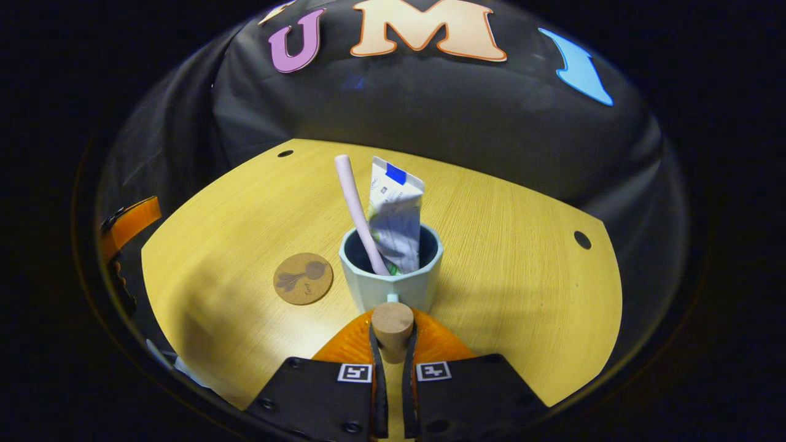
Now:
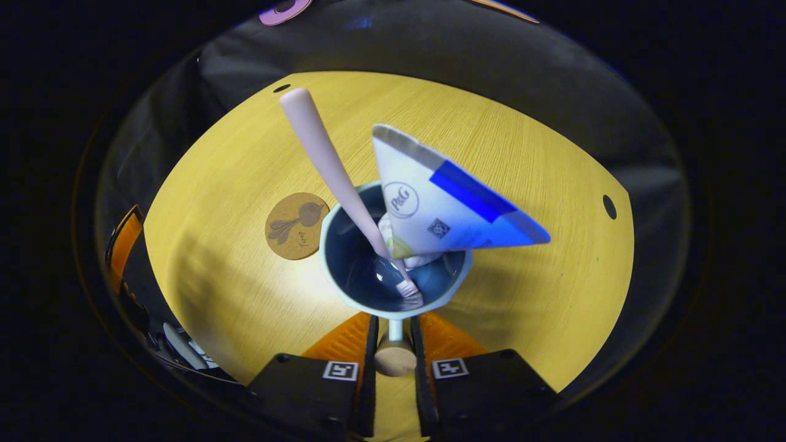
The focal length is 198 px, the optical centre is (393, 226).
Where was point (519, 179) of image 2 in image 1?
[490, 235]
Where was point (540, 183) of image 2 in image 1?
[509, 235]
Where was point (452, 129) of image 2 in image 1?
[432, 200]
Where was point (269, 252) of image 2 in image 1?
[276, 297]
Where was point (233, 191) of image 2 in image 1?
[242, 243]
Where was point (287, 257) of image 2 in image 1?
[293, 303]
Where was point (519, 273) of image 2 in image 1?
[499, 310]
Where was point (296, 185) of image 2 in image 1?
[302, 246]
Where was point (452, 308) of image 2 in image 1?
hidden
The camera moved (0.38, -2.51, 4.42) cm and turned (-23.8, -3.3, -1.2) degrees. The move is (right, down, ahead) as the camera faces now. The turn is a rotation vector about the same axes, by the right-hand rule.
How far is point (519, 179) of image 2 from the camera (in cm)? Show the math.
In image 1: (490, 235)
Lens distortion: too large to triangulate
Estimated depth ≈ 21.4 cm
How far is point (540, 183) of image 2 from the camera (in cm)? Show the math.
In image 1: (509, 235)
Lens distortion: too large to triangulate
Estimated depth ≈ 21.2 cm
